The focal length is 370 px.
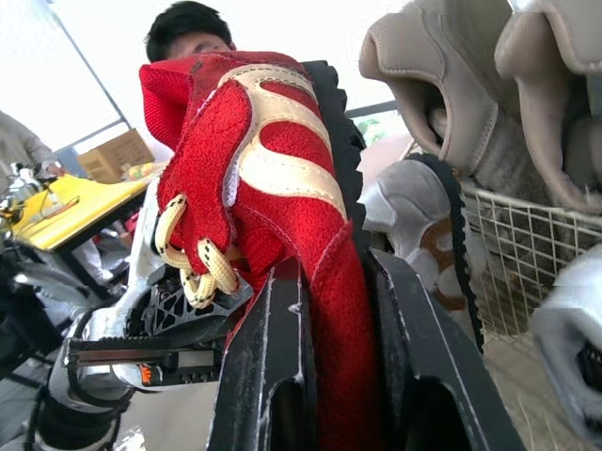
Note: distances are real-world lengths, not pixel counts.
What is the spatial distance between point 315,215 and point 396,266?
0.068 feet

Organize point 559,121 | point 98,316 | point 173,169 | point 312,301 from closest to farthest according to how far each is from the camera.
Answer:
point 312,301
point 173,169
point 559,121
point 98,316

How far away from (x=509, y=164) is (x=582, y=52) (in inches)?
3.36

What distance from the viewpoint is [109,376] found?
257 mm

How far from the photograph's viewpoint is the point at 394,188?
0.199 metres

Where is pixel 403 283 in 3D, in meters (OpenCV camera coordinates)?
(0.020, 0.011, 0.071)

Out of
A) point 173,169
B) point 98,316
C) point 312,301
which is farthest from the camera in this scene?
point 98,316

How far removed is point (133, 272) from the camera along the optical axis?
8.11 inches

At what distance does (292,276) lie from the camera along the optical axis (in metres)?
0.075

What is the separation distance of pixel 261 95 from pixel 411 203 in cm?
11.9

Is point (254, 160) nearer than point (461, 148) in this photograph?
Yes

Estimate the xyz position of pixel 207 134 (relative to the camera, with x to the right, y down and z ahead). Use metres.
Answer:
(-0.025, -0.025, 0.100)

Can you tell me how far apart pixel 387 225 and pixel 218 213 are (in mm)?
123

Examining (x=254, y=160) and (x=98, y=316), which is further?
(x=98, y=316)

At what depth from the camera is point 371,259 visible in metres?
0.081

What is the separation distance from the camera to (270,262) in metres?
0.095

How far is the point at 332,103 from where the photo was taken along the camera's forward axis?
0.126 meters

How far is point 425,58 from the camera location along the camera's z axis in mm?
199

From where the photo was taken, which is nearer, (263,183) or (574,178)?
(263,183)

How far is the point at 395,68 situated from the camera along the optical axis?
207 millimetres

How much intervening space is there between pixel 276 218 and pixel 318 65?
0.255 feet

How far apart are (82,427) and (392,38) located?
1.152ft

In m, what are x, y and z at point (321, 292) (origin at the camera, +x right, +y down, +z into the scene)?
(0.004, 0.013, 0.073)
